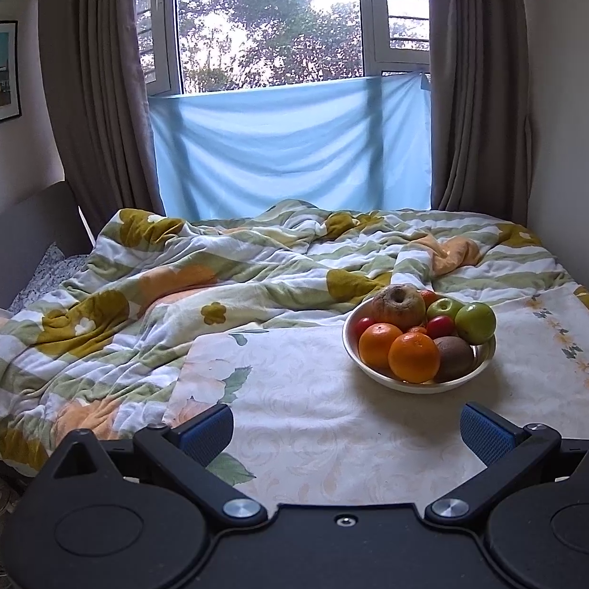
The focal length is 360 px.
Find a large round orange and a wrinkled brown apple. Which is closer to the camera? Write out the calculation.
Large round orange: at (413, 355), depth ≈ 37.3 cm
Wrinkled brown apple: at (400, 306), depth ≈ 45.4 cm
Depths: 37.3 < 45.4
Answer: large round orange
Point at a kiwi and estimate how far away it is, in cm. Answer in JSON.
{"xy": [458, 357], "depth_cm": 40.2}
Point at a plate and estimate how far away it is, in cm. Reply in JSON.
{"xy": [484, 353], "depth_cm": 43.0}
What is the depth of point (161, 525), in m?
0.051
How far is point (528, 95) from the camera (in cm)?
112.7
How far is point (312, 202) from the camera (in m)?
1.608
